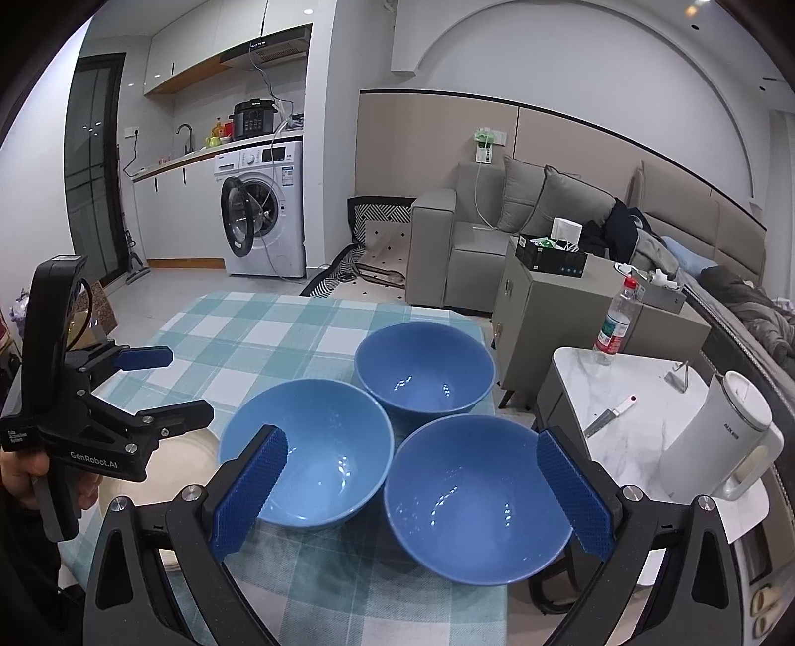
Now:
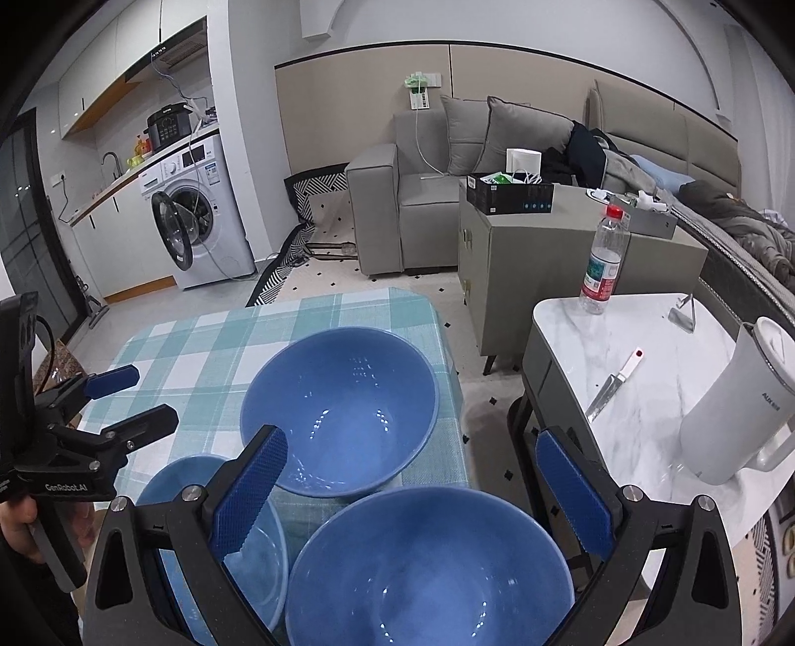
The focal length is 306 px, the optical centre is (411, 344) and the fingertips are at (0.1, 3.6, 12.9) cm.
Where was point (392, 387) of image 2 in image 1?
[450, 375]
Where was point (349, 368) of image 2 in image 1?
[415, 358]
